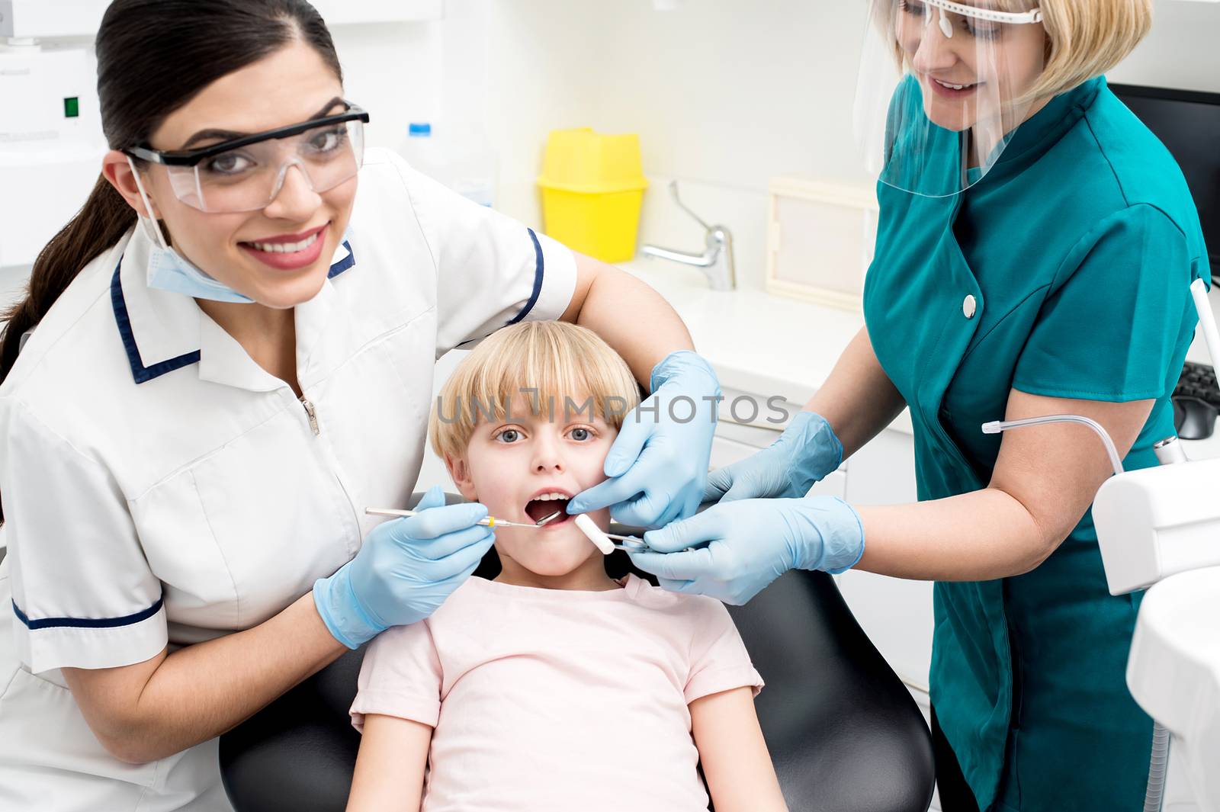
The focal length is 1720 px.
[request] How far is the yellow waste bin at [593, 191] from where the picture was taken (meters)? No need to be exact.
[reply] Approx. 2.34 m.
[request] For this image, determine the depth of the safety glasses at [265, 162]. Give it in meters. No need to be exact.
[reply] Approx. 1.15 m.
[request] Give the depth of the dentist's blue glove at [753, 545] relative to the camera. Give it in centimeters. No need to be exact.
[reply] Approx. 126 cm.
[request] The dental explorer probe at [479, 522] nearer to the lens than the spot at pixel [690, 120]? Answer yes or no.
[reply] Yes.
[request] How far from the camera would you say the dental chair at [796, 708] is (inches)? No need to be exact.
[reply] Approx. 52 in.
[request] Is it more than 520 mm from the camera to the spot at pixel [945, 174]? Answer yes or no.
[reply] Yes.
